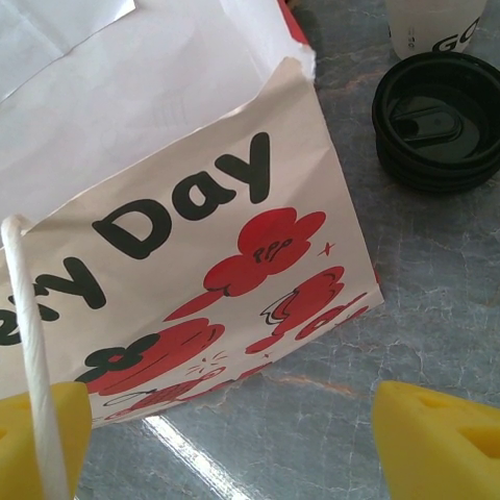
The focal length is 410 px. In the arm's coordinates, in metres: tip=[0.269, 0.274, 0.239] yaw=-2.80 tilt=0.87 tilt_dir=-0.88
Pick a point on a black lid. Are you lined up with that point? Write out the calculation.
Black lid: at (448, 114)
Spot straight below the gripper: (349, 395)
Offset right in the picture ≈ 0.090 m
Offset up in the picture ≈ 0.178 m
Picture right, in the arm's axes = (cos(yaw), sin(yaw)) = (cos(-2.80), sin(-2.80)) = (-0.942, -0.335)
Picture up, in the arm's axes = (-sin(yaw), cos(yaw)) = (0.335, -0.942)
Move = offset right × picture right + offset up × picture up = 0.090 × (-0.942, -0.335) + 0.178 × (0.335, -0.942) = (-0.025, -0.198) m
Goal = tip + move = (0.269, 0.274) + (-0.025, -0.198) = (0.244, 0.076) m
Length of the move = √((-0.025)² + (-0.198)²) = 0.200 m
Lined up (within 0.02 m)? 0.200 ≥ 0.02, so no
